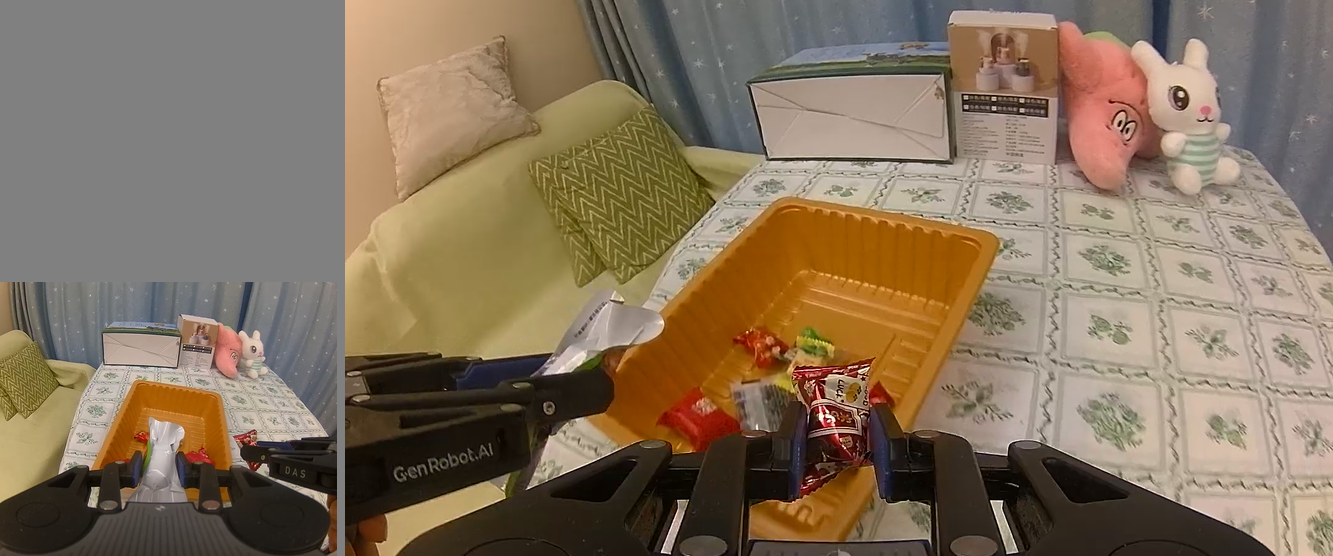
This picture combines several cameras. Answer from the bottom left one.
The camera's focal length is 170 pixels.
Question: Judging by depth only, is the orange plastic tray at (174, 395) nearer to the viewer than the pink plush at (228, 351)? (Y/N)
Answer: Y

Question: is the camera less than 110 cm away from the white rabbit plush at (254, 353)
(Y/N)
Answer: Y

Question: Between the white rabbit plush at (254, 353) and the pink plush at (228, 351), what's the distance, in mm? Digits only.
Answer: 105

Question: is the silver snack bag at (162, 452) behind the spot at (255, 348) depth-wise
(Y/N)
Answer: N

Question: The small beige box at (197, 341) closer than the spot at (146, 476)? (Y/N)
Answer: N

